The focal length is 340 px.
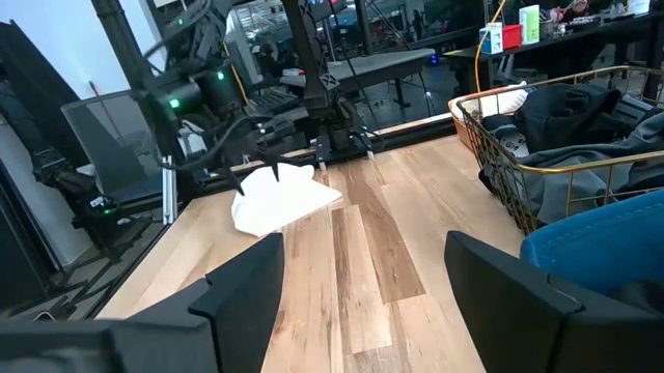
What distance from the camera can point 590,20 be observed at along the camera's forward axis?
7.973ft

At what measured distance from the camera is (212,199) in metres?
0.736

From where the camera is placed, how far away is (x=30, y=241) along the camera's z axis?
2.386 meters

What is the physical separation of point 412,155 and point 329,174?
0.173 meters

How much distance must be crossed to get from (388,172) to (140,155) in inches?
102.09

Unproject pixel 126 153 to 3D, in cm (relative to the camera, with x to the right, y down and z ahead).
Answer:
(-162.0, -26.2, 254.1)

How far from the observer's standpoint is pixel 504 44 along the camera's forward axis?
234.8 centimetres

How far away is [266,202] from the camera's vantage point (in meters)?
0.581

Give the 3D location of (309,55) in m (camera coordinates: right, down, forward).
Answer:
(-0.057, -0.260, 0.657)

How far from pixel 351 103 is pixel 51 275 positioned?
116.48 inches

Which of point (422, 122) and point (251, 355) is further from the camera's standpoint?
point (422, 122)

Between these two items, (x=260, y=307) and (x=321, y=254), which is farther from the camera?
(x=321, y=254)

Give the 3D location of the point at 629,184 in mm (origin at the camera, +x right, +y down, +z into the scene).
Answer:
(223, -3, 256)

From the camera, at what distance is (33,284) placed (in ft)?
7.754

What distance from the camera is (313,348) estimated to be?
30.5 centimetres

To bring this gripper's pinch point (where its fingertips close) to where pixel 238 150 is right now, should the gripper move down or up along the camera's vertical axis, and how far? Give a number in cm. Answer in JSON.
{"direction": "up", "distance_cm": 7.3}

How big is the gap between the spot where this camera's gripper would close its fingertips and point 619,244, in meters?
0.151

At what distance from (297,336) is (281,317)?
0.035 meters

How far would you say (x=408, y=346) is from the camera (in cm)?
28.4

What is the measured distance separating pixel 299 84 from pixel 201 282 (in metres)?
1.330

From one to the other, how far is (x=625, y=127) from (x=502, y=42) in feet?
7.933

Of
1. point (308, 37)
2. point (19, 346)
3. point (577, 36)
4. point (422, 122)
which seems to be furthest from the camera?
point (577, 36)

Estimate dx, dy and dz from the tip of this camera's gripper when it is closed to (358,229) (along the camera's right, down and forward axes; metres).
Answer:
(0.017, 0.040, 0.366)

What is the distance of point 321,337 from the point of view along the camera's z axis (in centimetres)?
31.5

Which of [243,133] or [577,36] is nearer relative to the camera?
[243,133]

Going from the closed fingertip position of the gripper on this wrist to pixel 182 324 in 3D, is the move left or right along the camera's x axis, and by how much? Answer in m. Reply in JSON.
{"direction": "left", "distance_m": 0.035}

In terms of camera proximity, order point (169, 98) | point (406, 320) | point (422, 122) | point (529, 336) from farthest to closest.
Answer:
point (422, 122) → point (169, 98) → point (406, 320) → point (529, 336)
